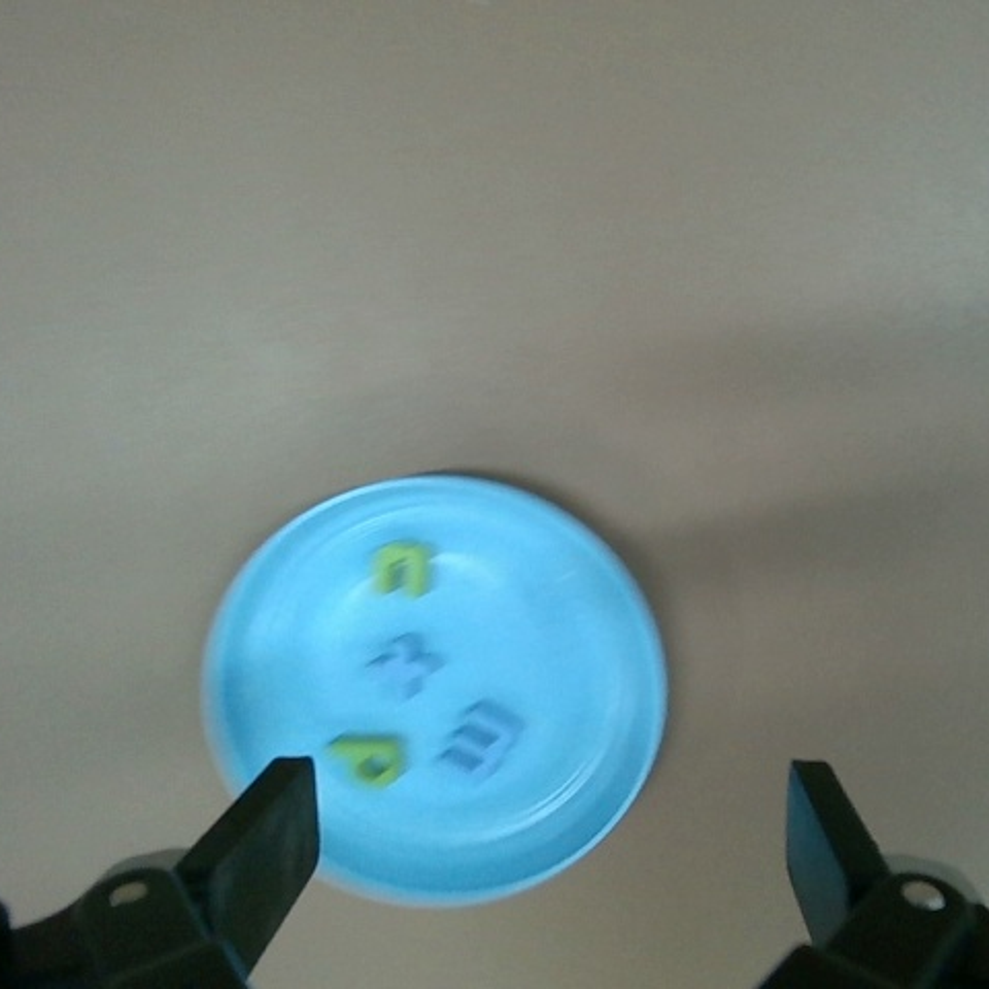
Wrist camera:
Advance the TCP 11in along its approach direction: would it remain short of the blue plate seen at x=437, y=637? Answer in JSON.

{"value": false}

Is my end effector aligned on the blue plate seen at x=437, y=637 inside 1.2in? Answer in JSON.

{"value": false}

